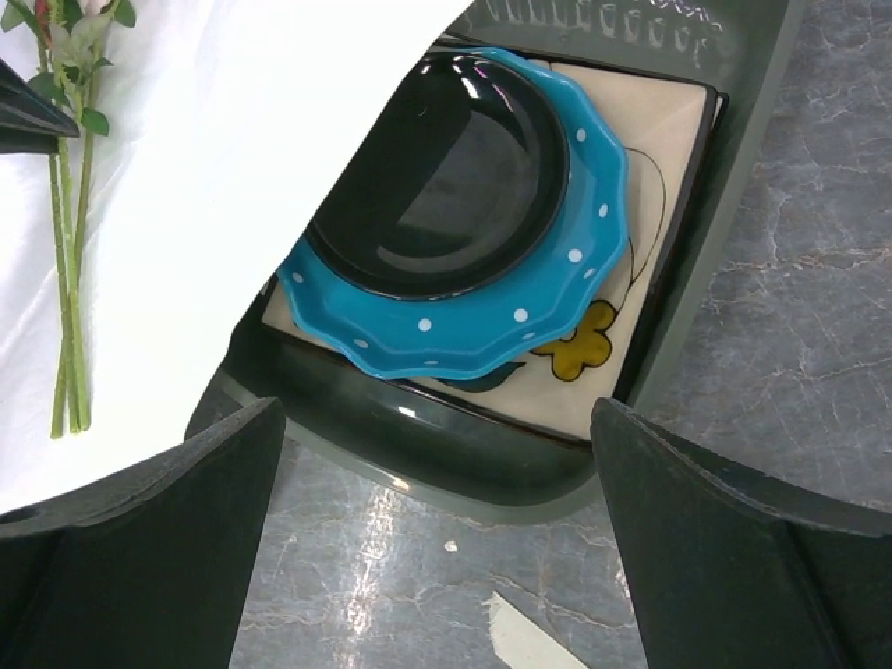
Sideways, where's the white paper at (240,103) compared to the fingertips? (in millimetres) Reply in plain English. The sideways correction needed to align the end effector with the white paper at (240,103) is 128 mm left.
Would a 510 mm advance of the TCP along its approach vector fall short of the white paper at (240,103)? no
